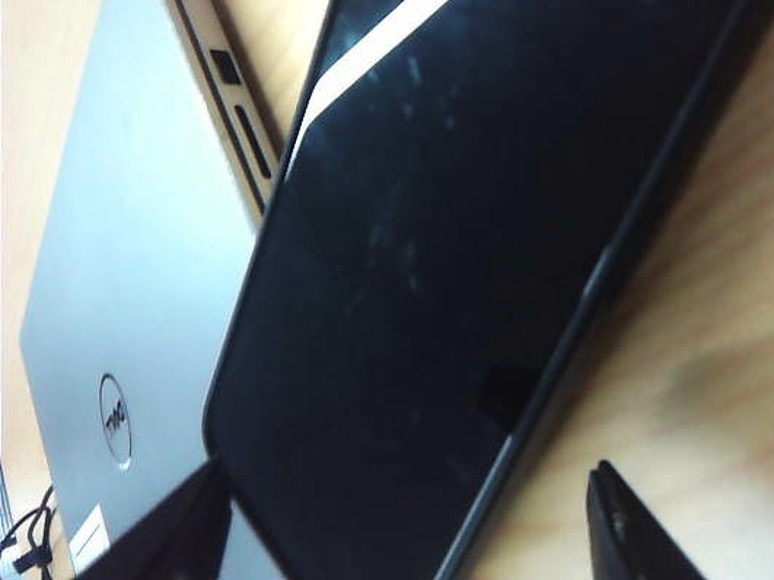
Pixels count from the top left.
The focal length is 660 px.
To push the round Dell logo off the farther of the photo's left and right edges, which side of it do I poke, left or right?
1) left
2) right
1
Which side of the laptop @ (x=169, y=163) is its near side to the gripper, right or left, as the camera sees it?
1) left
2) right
2
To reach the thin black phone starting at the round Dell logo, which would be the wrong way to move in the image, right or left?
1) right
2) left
2
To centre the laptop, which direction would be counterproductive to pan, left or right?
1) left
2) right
2
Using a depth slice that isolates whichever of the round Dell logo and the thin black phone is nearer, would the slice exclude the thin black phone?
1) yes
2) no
2
